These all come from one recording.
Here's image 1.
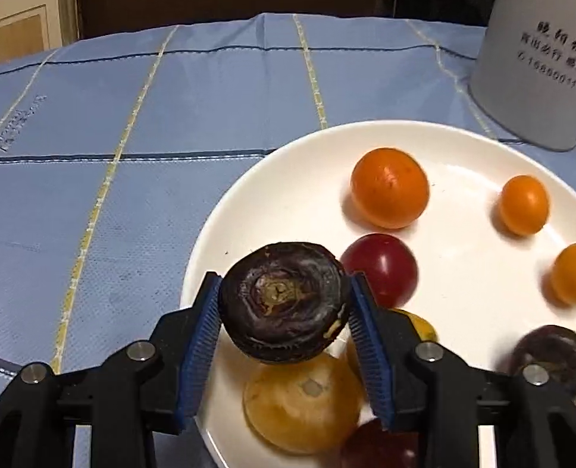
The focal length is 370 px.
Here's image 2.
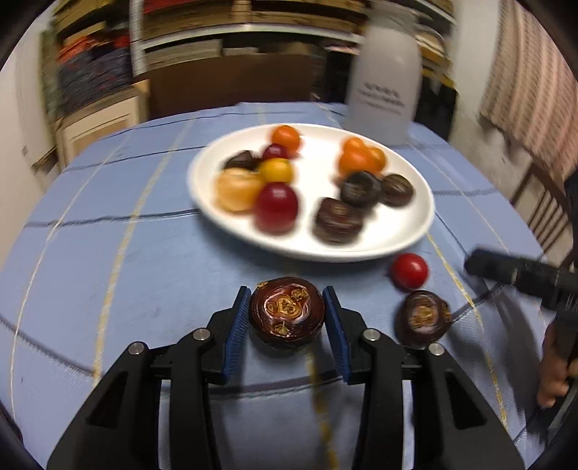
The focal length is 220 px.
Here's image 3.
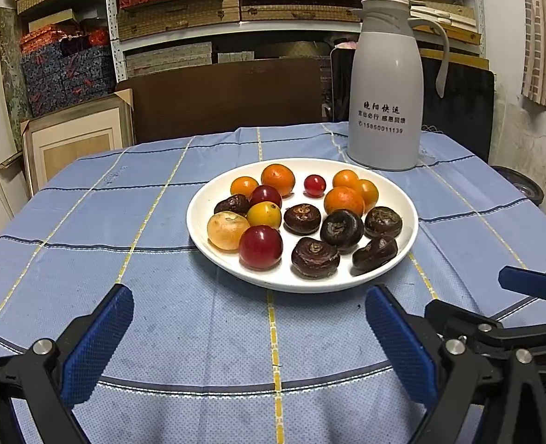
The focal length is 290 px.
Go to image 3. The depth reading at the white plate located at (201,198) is 332 mm.
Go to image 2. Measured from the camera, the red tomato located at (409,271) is 146 mm away.
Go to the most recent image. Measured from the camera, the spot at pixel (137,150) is 588 mm away.
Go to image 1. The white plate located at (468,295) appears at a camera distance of 181 mm.
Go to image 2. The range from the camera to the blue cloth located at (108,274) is 151 mm.
